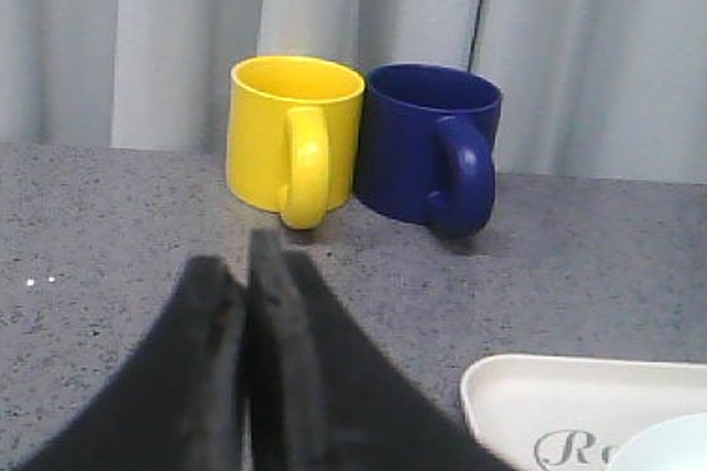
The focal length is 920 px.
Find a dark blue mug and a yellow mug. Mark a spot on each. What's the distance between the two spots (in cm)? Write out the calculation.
Dark blue mug: at (432, 117), depth ≈ 56.9 cm
Yellow mug: at (293, 104), depth ≈ 57.1 cm
Difference across the image ≈ 8.6 cm
Depth difference = 57.1 − 56.9 = 0.2 cm
Total distance = √(difference across the image² + depth difference²) = √(8.6² + 0.2²) = 8.6 cm
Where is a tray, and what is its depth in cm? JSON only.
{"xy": [556, 417], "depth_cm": 42.7}
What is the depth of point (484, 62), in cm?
64.8
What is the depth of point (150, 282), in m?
0.514
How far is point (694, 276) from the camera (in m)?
0.560
